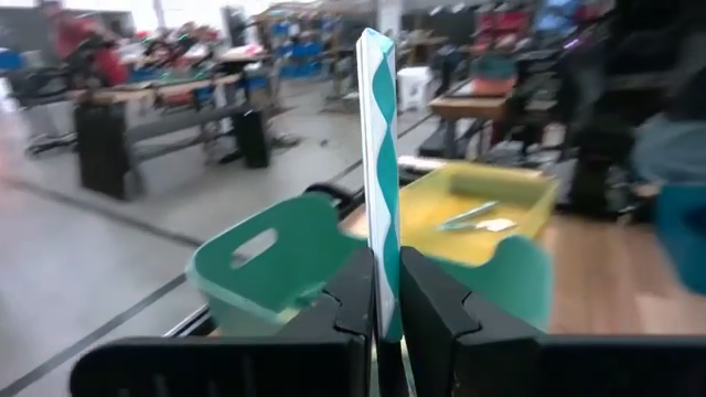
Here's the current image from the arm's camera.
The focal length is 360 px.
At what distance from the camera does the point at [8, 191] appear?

Roughly 318.3 cm.

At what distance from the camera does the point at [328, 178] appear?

Roughly 320.3 cm.

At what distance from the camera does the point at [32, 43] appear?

Roughly 317.3 cm.

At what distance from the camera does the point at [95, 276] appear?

Roughly 198.4 cm.

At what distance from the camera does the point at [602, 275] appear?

Roughly 44.4 cm.

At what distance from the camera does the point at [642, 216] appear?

Roughly 55.8 cm.

